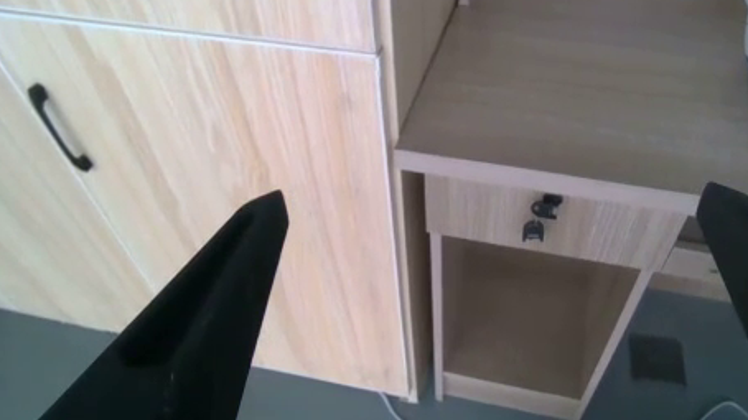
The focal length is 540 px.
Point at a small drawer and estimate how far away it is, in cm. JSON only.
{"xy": [621, 234], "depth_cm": 61.6}
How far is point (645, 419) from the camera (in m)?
1.112
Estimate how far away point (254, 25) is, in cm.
50.8
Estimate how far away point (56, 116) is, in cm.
68.6
